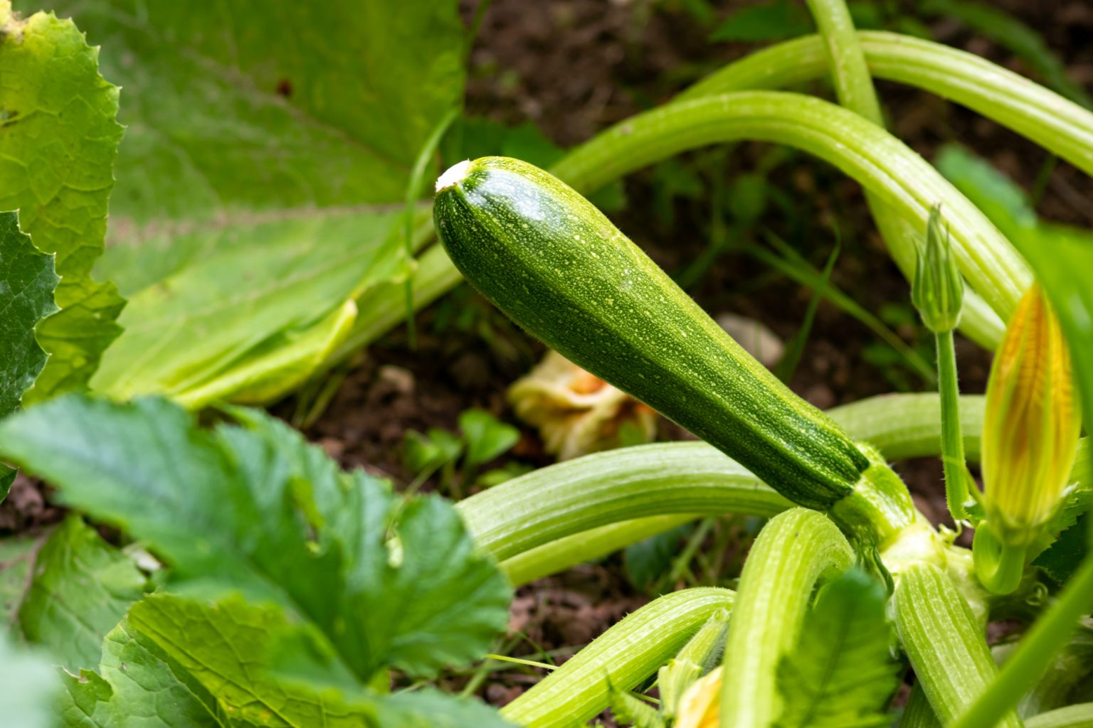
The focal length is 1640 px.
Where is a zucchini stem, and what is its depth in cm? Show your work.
Location: (952, 428)
Edge pixels: (943, 332), (958, 526)
Apparent size = √((958 - 943)² + (526 - 332)²) = 195 px
True size ≈ 6.6 cm
Depth = focal length × true size / apparent size = 1640 × 6.6 / 195 = 55.5 cm
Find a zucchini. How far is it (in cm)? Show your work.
Location: (633, 324)
Edge pixels: (442, 177), (849, 491)
Apparent size = √((849 - 442)² + (491 - 177)²) = 514 px
True size ≈ 18.5 cm
Depth = focal length × true size / apparent size = 1640 × 18.5 / 514 = 59.0 cm
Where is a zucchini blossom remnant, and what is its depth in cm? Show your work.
Location: (578, 409)
Edge pixels: (511, 387), (652, 434)
Apparent size = √((652 - 511)² + (434 - 387)²) = 149 px
True size ≈ 7.0 cm
Depth = focal length × true size / apparent size = 1640 × 7.0 / 149 = 77.0 cm
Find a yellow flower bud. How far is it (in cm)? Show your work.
Location: (1030, 422)
Edge pixels: (1019, 542), (1038, 287)
Apparent size = √((1038 - 1019)² + (542 - 287)²) = 256 px
True size ≈ 7.6 cm
Depth = focal length × true size / apparent size = 1640 × 7.6 / 256 = 48.7 cm
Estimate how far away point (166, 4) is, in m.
0.81
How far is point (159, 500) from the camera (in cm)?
43.4
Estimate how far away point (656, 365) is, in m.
0.58
